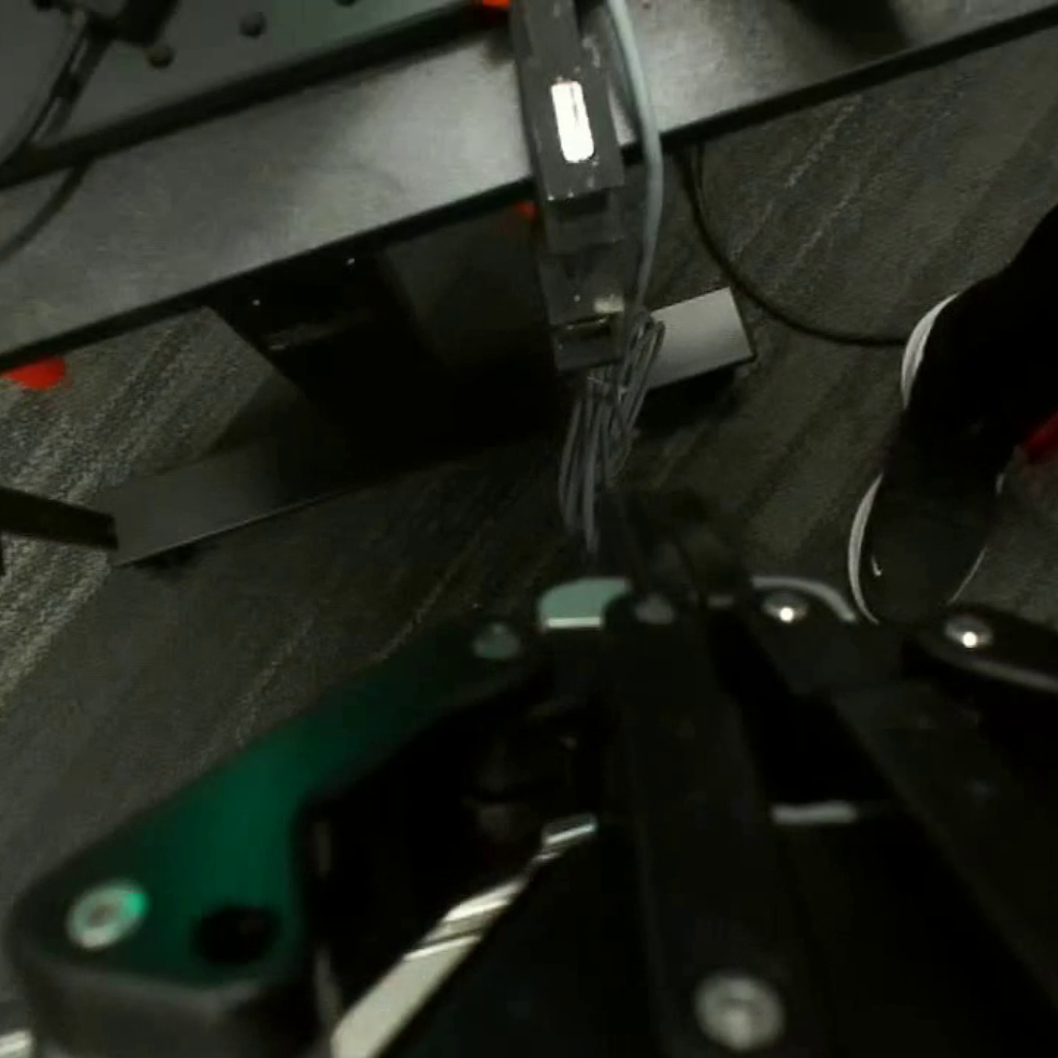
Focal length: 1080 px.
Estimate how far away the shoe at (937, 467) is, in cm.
93.1
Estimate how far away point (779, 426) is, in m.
1.04
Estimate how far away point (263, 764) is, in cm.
9.4
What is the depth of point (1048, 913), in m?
0.08
